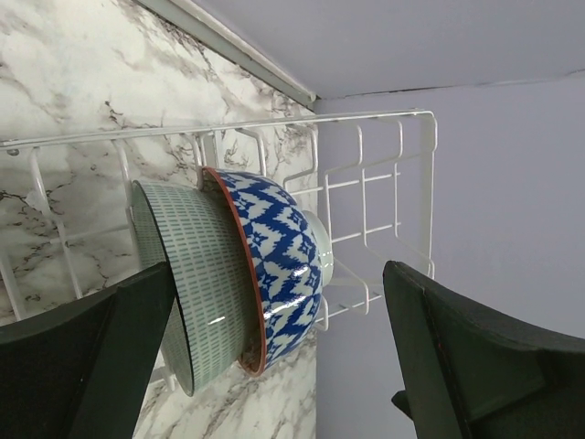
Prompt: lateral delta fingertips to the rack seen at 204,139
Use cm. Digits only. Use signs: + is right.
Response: -7.9

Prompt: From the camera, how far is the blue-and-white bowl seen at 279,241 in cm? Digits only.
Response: 15.8

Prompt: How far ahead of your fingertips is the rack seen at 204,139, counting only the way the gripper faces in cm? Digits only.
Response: 20.4

